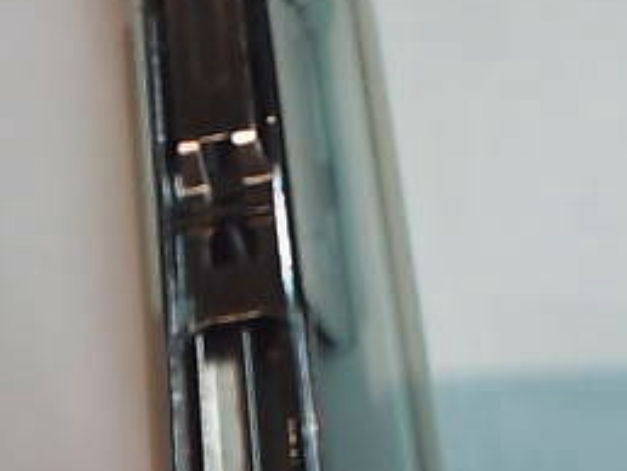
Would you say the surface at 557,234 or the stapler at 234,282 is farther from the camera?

surface at 557,234

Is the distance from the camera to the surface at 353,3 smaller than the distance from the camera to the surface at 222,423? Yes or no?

no

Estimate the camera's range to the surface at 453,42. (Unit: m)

0.165

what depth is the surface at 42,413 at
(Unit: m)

0.159

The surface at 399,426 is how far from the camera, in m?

0.148

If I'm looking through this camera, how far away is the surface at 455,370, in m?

0.149

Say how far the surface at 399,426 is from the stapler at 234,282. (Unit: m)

0.035

